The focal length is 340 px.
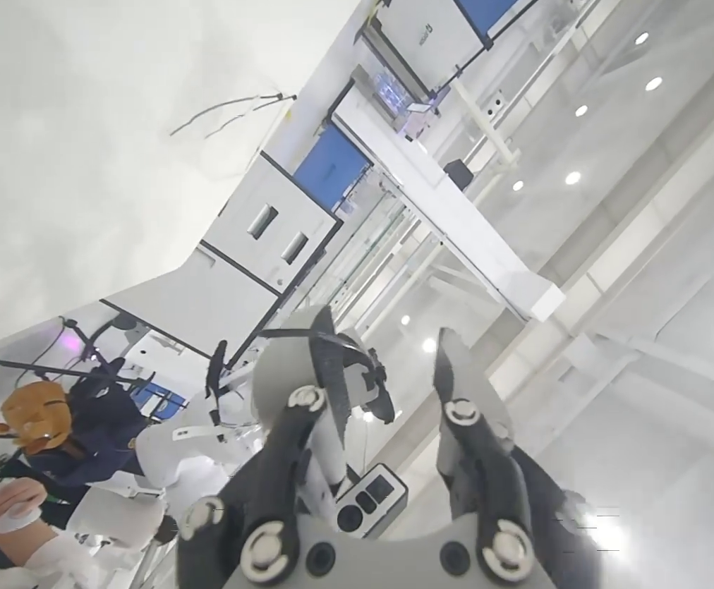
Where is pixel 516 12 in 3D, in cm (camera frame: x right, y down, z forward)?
(109.4, -191.6, 227.7)

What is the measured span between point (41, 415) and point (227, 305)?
1.759 metres

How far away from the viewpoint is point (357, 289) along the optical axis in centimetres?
572.2

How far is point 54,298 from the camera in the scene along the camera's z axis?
296 mm

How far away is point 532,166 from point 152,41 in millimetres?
6065

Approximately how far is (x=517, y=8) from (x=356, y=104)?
186.0cm

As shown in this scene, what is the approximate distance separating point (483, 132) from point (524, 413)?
402.6cm

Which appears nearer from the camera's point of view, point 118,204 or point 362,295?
point 118,204

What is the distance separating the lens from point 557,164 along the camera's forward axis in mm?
4790

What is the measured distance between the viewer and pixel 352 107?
148.75 inches

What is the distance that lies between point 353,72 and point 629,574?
19.496 ft

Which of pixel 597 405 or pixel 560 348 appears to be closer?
pixel 597 405

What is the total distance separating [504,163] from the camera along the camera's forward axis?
4.845m

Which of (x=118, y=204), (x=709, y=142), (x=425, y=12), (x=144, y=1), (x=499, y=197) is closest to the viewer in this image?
(x=144, y=1)

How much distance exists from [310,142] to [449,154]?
225.5cm

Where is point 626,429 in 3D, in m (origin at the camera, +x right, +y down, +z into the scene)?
(2.905, 1.436, 2.975)

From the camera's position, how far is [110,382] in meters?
2.269

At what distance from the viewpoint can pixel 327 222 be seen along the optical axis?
1.159m

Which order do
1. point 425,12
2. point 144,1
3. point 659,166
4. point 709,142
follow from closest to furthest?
1. point 144,1
2. point 425,12
3. point 709,142
4. point 659,166

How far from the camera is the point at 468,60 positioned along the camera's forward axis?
9.322 feet

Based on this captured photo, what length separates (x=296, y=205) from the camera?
114.0cm

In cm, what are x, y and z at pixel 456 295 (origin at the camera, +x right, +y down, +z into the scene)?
(162.7, 3.4, 503.5)

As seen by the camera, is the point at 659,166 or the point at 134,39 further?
the point at 659,166
